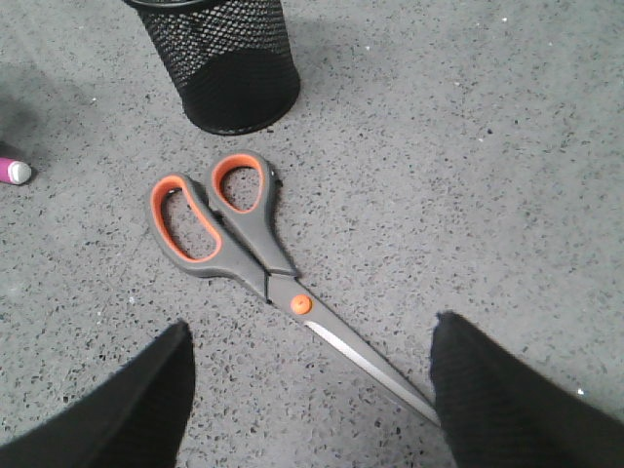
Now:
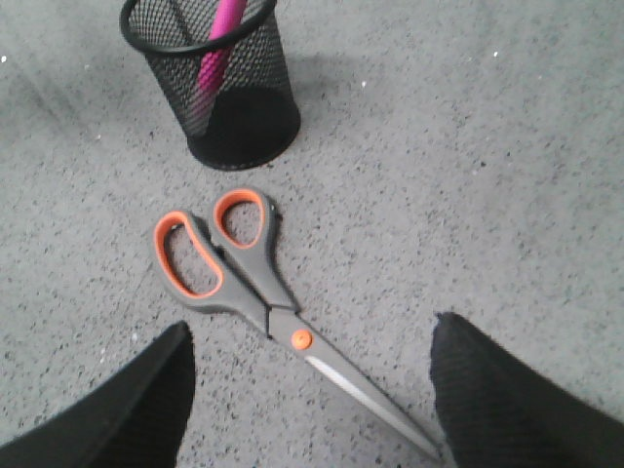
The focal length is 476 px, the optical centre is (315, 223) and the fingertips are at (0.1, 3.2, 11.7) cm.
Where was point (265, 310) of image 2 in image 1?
[264, 276]
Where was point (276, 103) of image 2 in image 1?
[274, 67]
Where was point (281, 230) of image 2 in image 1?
[281, 196]
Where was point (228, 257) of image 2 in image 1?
[227, 223]
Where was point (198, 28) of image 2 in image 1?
out of view
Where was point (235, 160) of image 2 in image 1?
[233, 124]
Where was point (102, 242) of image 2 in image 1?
[98, 206]
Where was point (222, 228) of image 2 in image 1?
[221, 193]
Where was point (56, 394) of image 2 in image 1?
[52, 355]
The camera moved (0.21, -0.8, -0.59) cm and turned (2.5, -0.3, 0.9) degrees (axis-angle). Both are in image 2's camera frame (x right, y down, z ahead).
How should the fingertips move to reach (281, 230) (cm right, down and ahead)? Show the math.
In image 1: (281, 196)
Lens distortion: small
With the camera's turn undone = (281, 196) rotated by (-2.5, 0.3, -0.9) degrees = (283, 217)
Disparity in y = 217 - 230 = -13 px
Pixels from centre = 217 - 223 = -6 px
Depth = (focal length * move down - pixels from centre * move ahead) / disparity = (476 * (-0.8) - (-6) * (-0.59)) / (-13) = (-380.8 - 3.54) / (-13) = -384.34 / (-13) = 29.6 cm
Right of the camera = (x - centre x) * depth / focal length = (281 - 315) * 29.6 / 476 = -2.1 cm
Down from the camera = (y - centre y) * depth / focal length = (230 - 223) * 29.6 / 476 = 0.4 cm
Offset = (right, down, depth) - fingertips = (-2.1, 0.4, 29.6) - (0.1, 3.2, 11.7) = (-2.2, -2.8, 17.9) cm
Would the fingertips close on that exact spot? no
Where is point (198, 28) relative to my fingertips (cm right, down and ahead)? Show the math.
In image 1: out of view, so can't triangulate
Depth by eye: about 29.8 cm
Right of the camera = (x - centre x) * depth / focal length = (198 - 315) * 29.8 / 476 = -7.3 cm
Down from the camera = (y - centre y) * depth / focal length = (28 - 223) * 29.8 / 476 = -12.2 cm
Offset = (right, down, depth) - fingertips = (-7.3, -12.2, 29.8) - (0.1, 3.2, 11.7) = (-7.4, -15.4, 18.1) cm
Would the fingertips close on that exact spot? no
